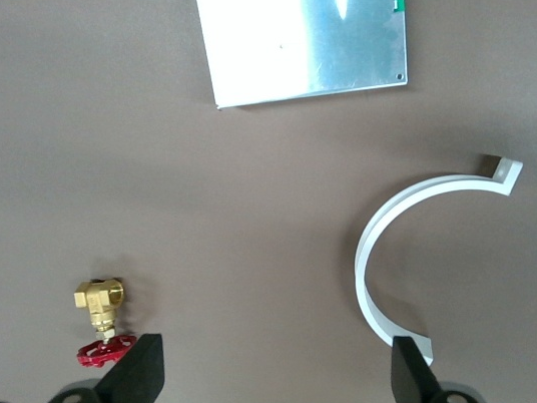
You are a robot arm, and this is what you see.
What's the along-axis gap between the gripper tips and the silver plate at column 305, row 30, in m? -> 0.10 meters.
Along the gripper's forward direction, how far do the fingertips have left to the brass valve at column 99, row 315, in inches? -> 7 inches.
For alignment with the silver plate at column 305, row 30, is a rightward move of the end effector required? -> Yes.
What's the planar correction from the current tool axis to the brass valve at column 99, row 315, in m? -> 0.17 meters to the left / 0.05 meters down.
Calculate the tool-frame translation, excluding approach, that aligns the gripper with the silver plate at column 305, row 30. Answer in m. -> 0.01 meters to the right / 0.17 meters up.
